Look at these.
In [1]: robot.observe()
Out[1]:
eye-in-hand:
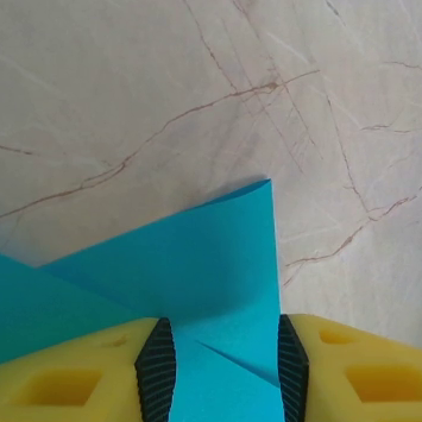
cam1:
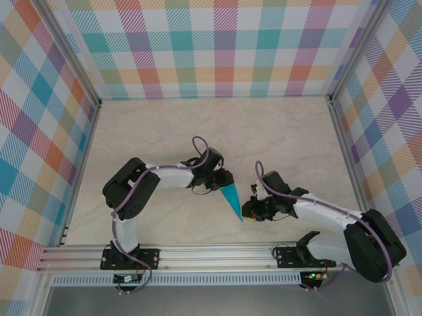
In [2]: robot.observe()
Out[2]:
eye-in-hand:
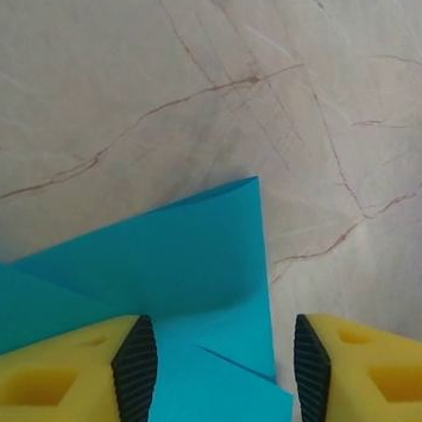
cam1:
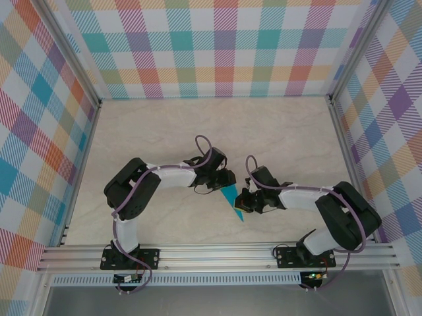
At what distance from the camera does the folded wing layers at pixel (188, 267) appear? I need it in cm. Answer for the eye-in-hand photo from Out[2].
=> 9.4 centimeters
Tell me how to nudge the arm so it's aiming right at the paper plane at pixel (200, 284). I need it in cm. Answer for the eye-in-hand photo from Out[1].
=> 0.4 centimeters left / 0.8 centimeters up
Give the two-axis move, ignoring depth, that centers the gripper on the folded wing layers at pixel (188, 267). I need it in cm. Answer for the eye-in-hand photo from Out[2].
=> 0.6 centimeters left / 1.2 centimeters up
